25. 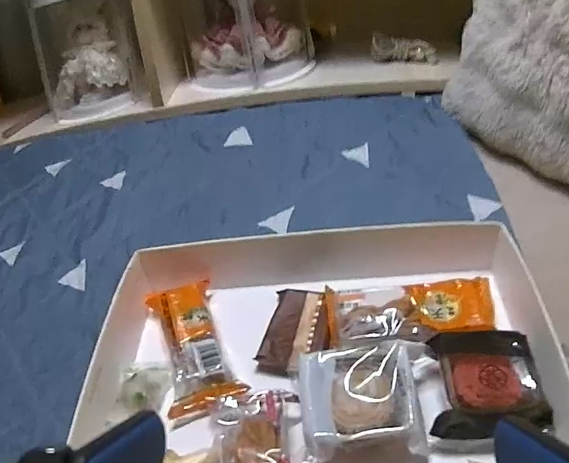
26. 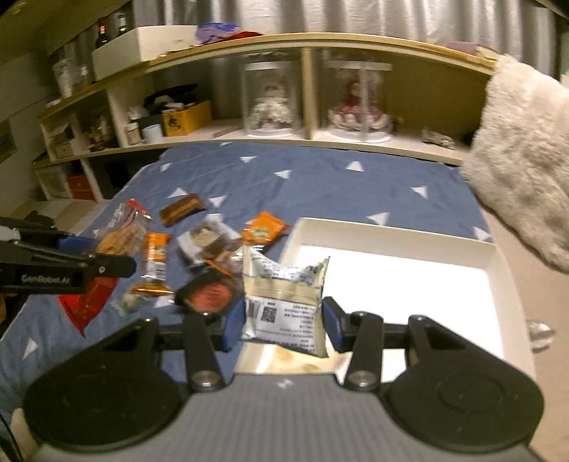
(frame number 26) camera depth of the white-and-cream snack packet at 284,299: 13.2 cm
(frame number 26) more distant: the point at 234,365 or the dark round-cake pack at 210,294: the dark round-cake pack at 210,294
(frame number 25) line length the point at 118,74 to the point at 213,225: 37.6 cm
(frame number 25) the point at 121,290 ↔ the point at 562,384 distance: 33.7 cm
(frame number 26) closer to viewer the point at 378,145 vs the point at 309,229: the point at 309,229
